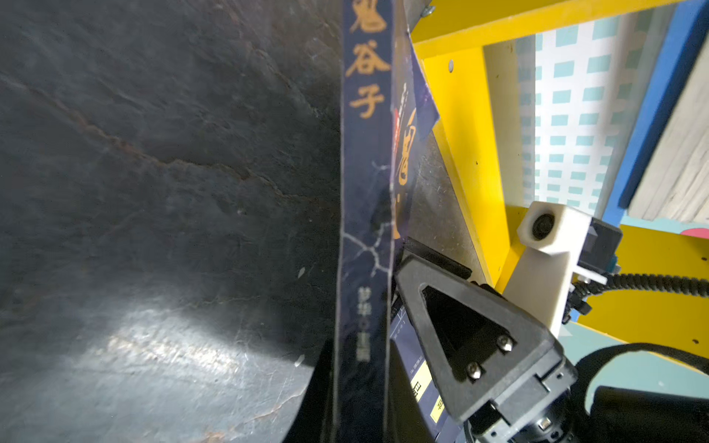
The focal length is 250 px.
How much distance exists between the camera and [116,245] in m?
0.089

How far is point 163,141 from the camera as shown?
92 mm

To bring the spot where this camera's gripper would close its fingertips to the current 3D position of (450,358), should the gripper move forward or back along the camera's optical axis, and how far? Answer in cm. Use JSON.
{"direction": "forward", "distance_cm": 4.8}

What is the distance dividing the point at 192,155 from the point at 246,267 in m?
0.055

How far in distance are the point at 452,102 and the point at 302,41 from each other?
0.510ft

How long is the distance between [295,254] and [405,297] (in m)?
0.068

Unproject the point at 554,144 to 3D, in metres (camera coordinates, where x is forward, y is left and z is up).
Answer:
(0.515, -0.406, 0.136)

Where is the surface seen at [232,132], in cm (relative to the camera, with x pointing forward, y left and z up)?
(10.9, 5.6, 3.3)

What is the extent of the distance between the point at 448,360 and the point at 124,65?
18.9cm

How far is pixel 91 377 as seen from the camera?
9.2cm

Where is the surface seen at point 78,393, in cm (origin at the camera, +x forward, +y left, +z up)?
(9.0, 10.2, -6.1)

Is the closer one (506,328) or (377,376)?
(377,376)

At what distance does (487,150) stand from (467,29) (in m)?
0.200

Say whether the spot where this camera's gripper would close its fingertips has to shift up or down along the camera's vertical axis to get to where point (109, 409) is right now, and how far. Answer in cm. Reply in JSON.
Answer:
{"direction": "down", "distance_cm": 2.1}

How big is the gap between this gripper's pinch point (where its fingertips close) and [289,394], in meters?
0.104

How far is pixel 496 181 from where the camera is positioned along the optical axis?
0.380 m

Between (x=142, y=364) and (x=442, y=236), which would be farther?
(x=442, y=236)

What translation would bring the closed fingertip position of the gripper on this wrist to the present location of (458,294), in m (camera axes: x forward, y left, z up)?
(0.039, -0.054, 0.010)

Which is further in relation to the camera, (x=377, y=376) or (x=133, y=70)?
(x=133, y=70)

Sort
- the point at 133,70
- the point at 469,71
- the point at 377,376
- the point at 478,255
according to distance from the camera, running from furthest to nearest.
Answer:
1. the point at 478,255
2. the point at 469,71
3. the point at 133,70
4. the point at 377,376

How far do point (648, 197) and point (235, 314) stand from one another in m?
0.275

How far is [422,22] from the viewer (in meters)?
0.185

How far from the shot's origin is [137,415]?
0.342 ft

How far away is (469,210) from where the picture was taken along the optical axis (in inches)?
12.53

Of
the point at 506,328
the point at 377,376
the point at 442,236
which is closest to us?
the point at 377,376

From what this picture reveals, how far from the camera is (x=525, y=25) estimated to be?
134mm

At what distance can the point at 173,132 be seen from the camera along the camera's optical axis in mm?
94
